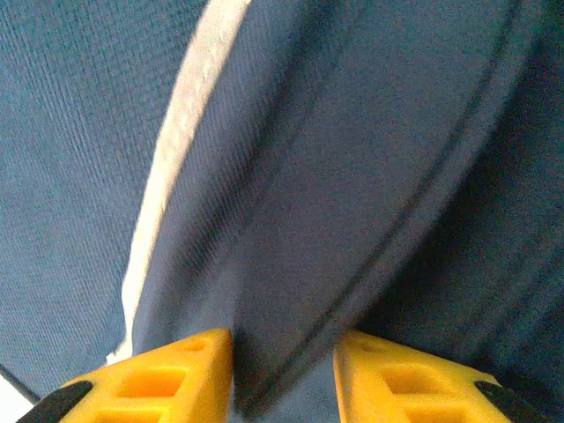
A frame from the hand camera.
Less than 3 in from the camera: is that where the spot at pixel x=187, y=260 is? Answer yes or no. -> no
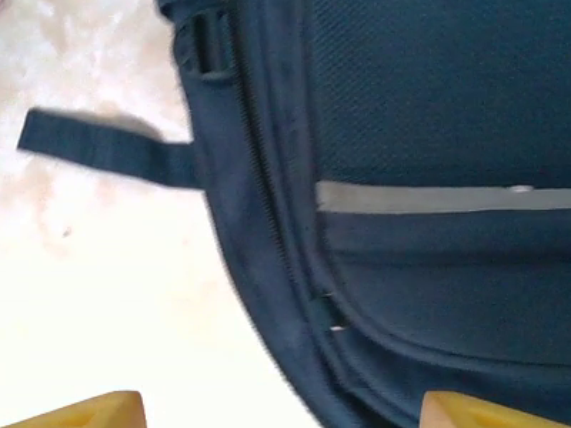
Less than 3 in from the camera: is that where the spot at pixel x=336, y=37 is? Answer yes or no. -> no
